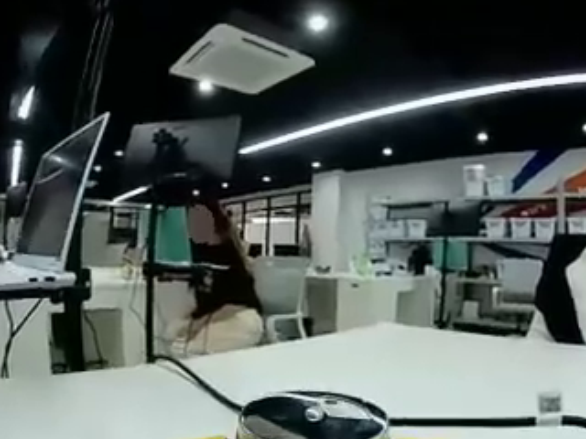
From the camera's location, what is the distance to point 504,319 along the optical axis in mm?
4058

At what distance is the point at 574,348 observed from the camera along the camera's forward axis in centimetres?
57.5

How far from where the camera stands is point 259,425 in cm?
10.0

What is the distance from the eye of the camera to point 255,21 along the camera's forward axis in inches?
106.25

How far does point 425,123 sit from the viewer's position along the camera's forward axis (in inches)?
199.25

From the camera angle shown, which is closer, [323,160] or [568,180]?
[568,180]

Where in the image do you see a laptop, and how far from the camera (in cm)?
(32, 224), 62.3 cm

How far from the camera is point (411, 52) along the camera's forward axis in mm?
3332

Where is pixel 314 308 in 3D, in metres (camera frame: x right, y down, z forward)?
(0.193, 0.820, 3.515)

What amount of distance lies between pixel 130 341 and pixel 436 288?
11.027 feet

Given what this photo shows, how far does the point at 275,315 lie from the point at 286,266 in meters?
0.322

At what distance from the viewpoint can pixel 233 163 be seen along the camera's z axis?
1.810m

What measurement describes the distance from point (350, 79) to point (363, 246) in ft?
8.844

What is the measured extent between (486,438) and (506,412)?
78mm

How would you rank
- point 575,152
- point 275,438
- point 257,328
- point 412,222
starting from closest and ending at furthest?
1. point 275,438
2. point 257,328
3. point 575,152
4. point 412,222

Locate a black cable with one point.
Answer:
[425, 421]

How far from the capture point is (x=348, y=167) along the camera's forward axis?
6001 mm

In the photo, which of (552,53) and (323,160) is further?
(323,160)

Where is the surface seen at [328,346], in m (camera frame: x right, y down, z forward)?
(0.063, 0.227, 0.664)
